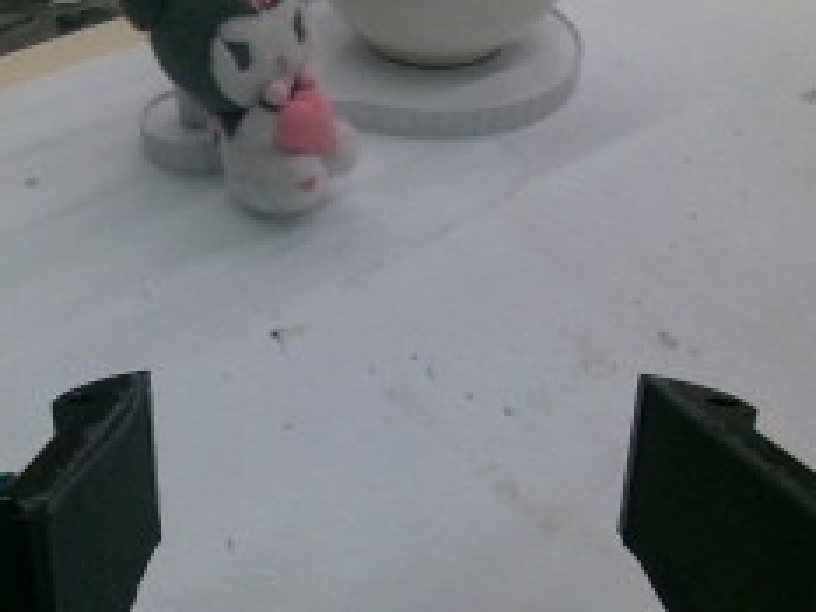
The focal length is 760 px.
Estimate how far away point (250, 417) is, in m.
0.257
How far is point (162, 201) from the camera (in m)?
0.340
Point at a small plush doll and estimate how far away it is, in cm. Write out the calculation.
Pixel: (222, 15)
Edge pixels: (191, 97), (305, 28)
Size in the image = sqrt((305 - 191)**2 + (97 - 28)**2) = 133 px
True size ~ 5.1 cm
Distance = focal length * true size / size in the image = 760 * 5.1 / 133 = 29.1 cm
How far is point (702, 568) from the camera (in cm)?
8.9
